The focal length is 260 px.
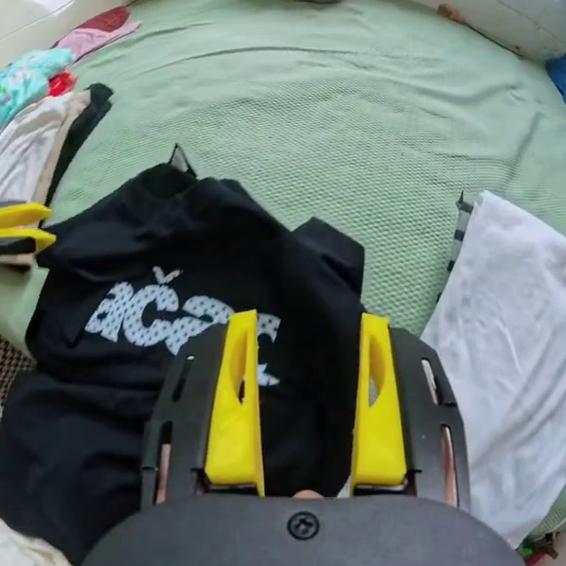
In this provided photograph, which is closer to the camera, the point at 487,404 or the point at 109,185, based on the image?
the point at 487,404

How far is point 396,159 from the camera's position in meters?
0.338

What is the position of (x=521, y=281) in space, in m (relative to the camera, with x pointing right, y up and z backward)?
(0.219, 0.011, -0.183)

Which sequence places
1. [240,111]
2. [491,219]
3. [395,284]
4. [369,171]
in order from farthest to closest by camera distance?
[240,111]
[369,171]
[395,284]
[491,219]

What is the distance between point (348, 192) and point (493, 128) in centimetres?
38.3

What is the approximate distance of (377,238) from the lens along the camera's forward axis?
0.300m

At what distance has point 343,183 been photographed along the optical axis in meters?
0.328

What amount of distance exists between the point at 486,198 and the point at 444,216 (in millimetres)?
85

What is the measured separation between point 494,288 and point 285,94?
0.428 meters

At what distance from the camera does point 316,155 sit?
34.7 centimetres

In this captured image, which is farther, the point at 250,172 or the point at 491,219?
the point at 250,172

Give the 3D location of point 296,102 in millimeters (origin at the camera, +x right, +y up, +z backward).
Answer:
(16, 301, -391)

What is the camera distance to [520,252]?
0.616 ft

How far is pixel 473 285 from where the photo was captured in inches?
8.08

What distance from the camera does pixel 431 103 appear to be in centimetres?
38.7

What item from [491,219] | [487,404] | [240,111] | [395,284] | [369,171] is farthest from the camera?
[240,111]

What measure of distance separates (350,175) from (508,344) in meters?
0.272

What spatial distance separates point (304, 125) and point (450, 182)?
0.758 feet

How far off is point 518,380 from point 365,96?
476 mm

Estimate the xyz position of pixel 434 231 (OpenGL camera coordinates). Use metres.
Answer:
(0.188, 0.071, -0.297)

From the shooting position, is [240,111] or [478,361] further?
[240,111]

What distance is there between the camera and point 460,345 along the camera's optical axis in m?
0.199

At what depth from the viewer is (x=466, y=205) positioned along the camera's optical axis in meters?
0.242
